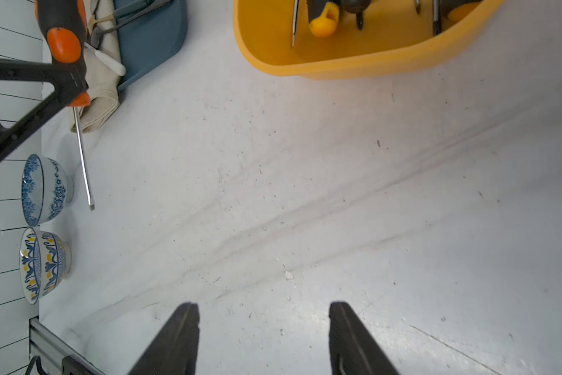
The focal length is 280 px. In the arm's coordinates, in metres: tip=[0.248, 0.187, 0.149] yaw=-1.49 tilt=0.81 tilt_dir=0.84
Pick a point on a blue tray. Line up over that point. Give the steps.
Blue tray: pixel (151, 39)
Going straight down, the gripper lands at: (375, 247)
Gap right in the image ≈ -0.282 m
Gap up in the image ≈ 0.222 m
Image right, in the arm's axes = (cos(yaw), sin(yaw)) = (cos(-1.49), sin(-1.49)) = (0.081, -0.997)
Image up, in the arm's axes = (-sin(yaw), cos(yaw)) = (0.997, 0.081)
Move = gap right × image right + gap up × image up = -0.282 × (0.081, -0.997) + 0.222 × (0.997, 0.081) = (0.198, 0.299) m
Goal = tip + move = (0.248, 0.187) + (0.198, 0.299) = (0.446, 0.486) m
Length of the move = √(0.198² + 0.299²) = 0.359 m
Lined up before moving (within 0.02 m)? 0.359 ≥ 0.02, so no
